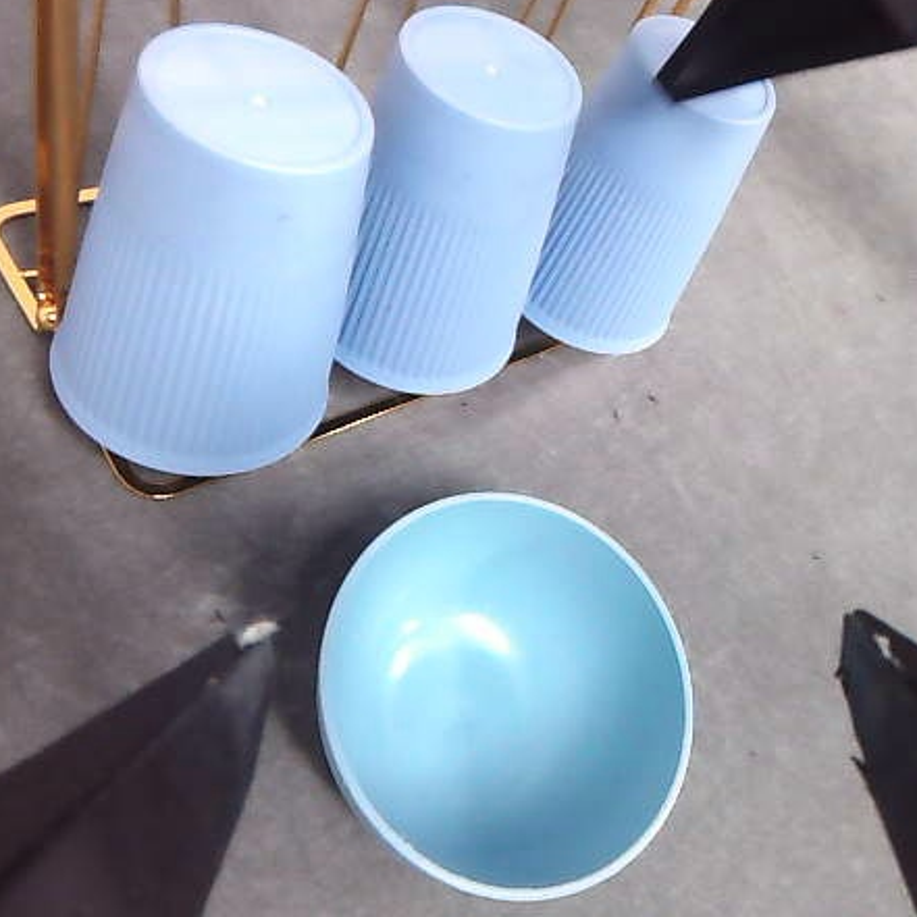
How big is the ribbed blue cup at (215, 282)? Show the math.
Real size ~ 12.7 cm
Edge pixels: (162, 467), (286, 40)
Size in the image = sqrt((286 - 162)**2 + (467 - 40)**2) = 445 px
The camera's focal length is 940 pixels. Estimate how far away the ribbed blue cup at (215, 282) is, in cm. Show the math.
Distance = focal length * real size / size in the image = 940 * 12.7 / 445 = 26.8 cm
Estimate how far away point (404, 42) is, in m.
0.270
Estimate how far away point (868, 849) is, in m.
0.373
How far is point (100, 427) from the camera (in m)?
0.279
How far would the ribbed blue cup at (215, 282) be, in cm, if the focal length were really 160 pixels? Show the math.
Distance = focal length * real size / size in the image = 160 * 12.7 / 445 = 4.6 cm
